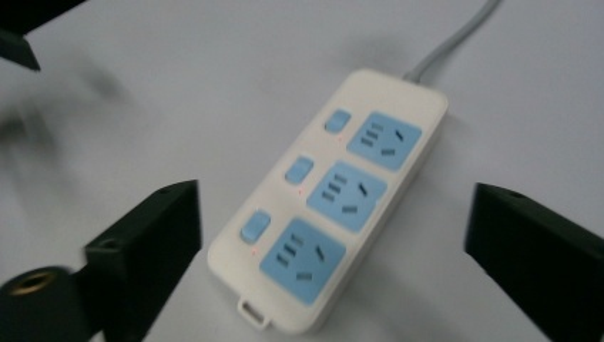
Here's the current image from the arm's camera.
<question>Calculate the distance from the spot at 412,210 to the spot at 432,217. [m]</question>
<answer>0.012 m</answer>
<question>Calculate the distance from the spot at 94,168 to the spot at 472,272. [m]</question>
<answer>0.289 m</answer>
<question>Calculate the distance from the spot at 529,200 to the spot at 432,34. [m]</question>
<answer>0.221 m</answer>
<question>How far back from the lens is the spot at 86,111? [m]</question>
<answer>0.305 m</answer>
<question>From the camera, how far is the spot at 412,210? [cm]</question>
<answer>18.7 cm</answer>
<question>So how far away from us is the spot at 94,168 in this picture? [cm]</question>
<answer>26.1 cm</answer>
